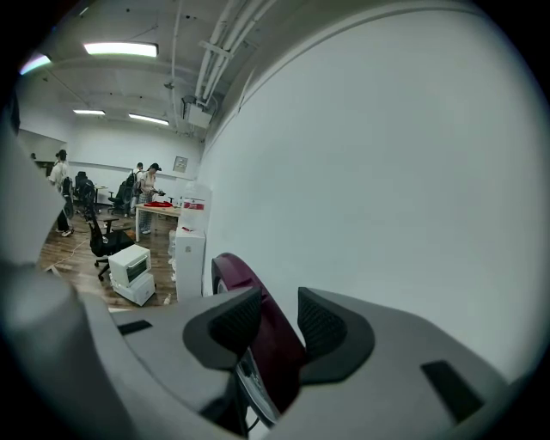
How far is point 303,173 from me, looking through this camera?

Around 31.3 centimeters

Give the depth of point 254,222 relative to the camera.

Around 47.5 centimeters

What's the straight distance from point 322,156 over to point 353,287?

Around 27.9 centimeters

Pick the farther one: point 238,193 or point 225,152.

Point 225,152

How big is the depth gap between point 322,156 and point 373,203?

Around 8.6 centimeters

From where this photo was taken, how far away is point 353,287?

Around 19.4 centimeters

